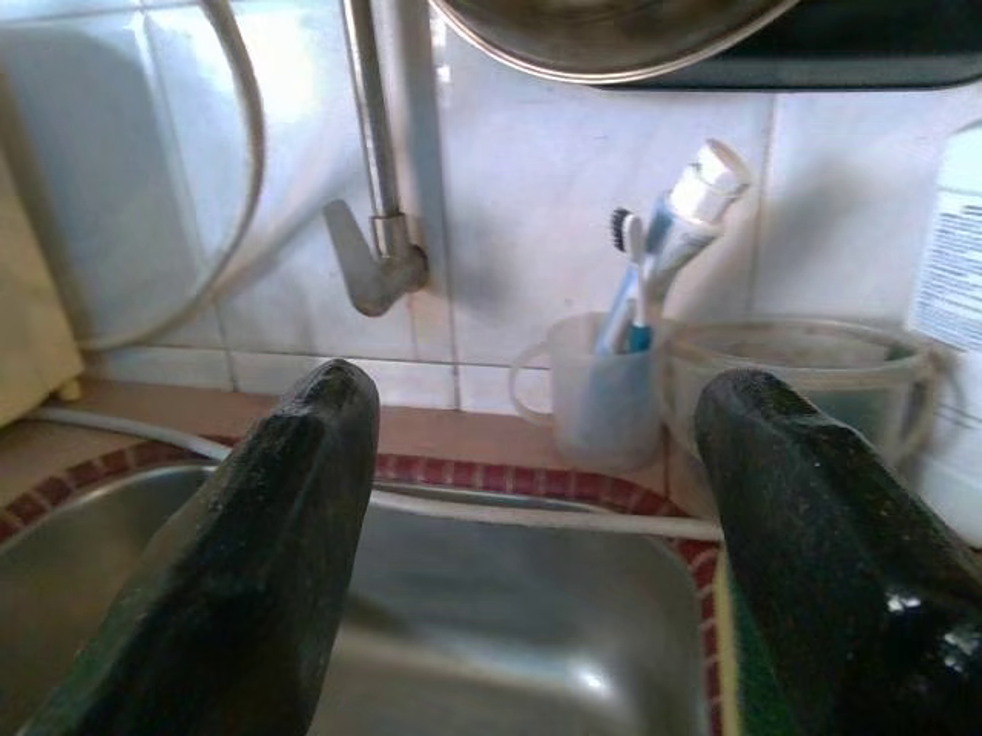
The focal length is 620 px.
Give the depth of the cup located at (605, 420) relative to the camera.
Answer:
0.355 m
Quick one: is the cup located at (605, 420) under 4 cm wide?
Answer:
no
